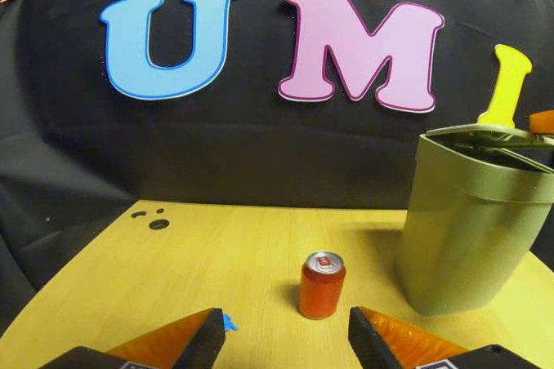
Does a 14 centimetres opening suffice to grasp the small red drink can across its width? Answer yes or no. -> Yes.
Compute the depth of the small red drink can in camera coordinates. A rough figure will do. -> The small red drink can lies at roughly 33 centimetres from the camera.
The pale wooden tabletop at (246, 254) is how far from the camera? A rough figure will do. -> Measured from the camera, the pale wooden tabletop is 52 centimetres away.
